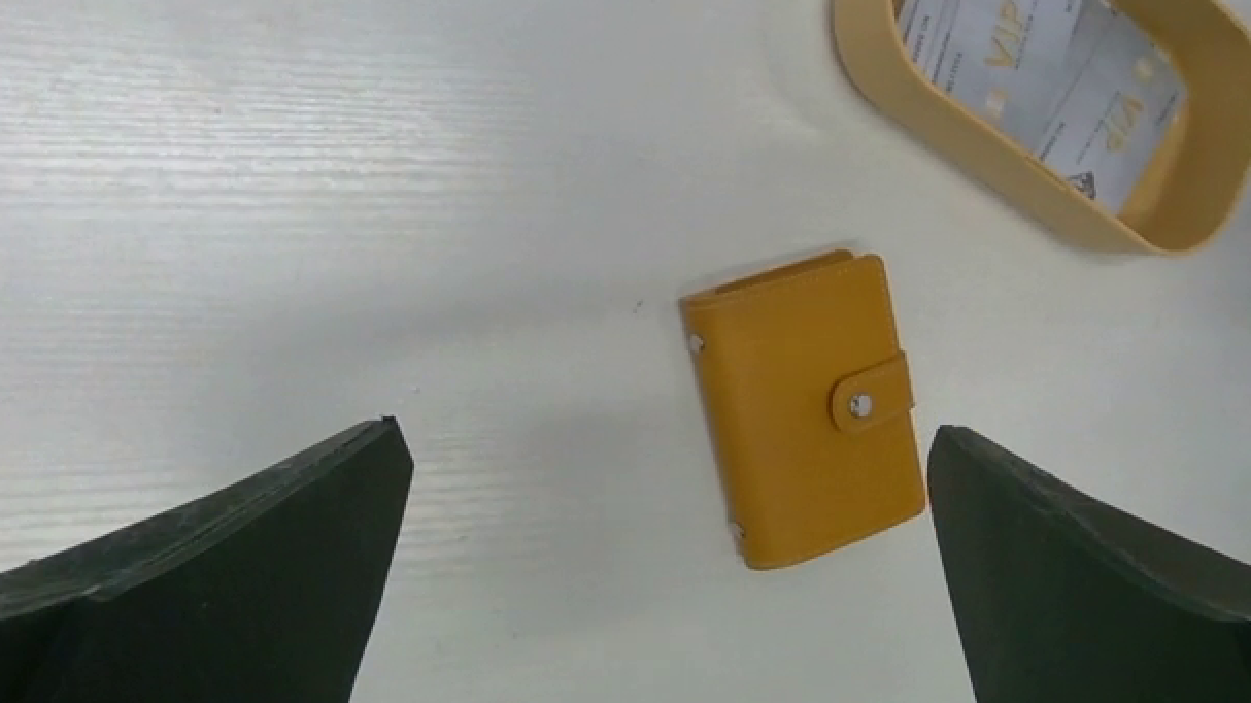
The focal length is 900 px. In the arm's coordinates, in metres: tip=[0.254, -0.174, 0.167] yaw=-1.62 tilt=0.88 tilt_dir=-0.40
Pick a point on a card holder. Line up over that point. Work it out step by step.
Card holder: pixel (804, 376)
Spot straight below the gripper: (505, 353)
Gap right in the picture: about 0.104 m
Gap up in the picture: about -0.010 m
Picture right, in the arm's axes = (cos(yaw), sin(yaw)) = (cos(-1.62), sin(-1.62)) = (-0.049, -0.999)
Picture up, in the arm's axes = (-sin(yaw), cos(yaw)) = (0.999, -0.049)
Move = gap right * picture right + gap up * picture up = 0.104 * (-0.049, -0.999) + (-0.010) * (0.999, -0.049) = (-0.015, -0.103) m
Target = tip + move = (0.254, -0.174) + (-0.015, -0.103) = (0.239, -0.277) m
Length of the move = sqrt((-0.015)^2 + (-0.103)^2) = 0.104 m
Already lined up (within 0.02 m)? 0.104 >= 0.02, so no
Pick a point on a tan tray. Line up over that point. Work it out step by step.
Tan tray: pixel (1169, 221)
Spot straight below the gripper: (505, 353)
Gap right in the picture: about 0.283 m
Gap up in the picture: about 0.050 m
Picture right, in the arm's axes = (cos(yaw), sin(yaw)) = (cos(-1.62), sin(-1.62)) = (-0.049, -0.999)
Picture up, in the arm's axes = (-sin(yaw), cos(yaw)) = (0.999, -0.049)
Move = gap right * picture right + gap up * picture up = 0.283 * (-0.049, -0.999) + 0.050 * (0.999, -0.049) = (0.036, -0.285) m
Target = tip + move = (0.254, -0.174) + (0.036, -0.285) = (0.290, -0.459) m
Length of the move = sqrt(0.036^2 + (-0.285)^2) = 0.287 m
Already lined up (within 0.02 m)? 0.287 >= 0.02, so no
